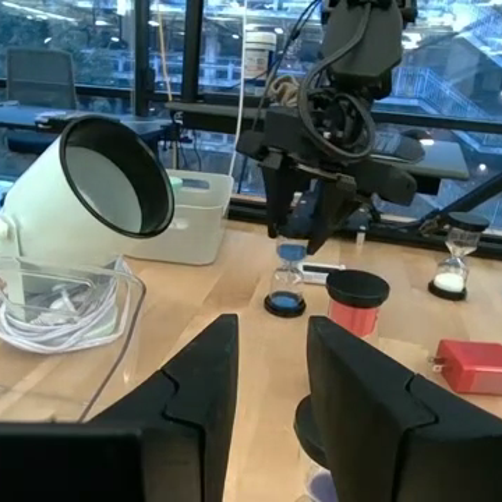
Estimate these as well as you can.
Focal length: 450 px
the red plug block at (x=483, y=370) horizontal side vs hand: right
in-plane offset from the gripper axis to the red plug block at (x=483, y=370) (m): 0.200 right, then 0.161 down
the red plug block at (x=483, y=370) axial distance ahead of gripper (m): 0.222
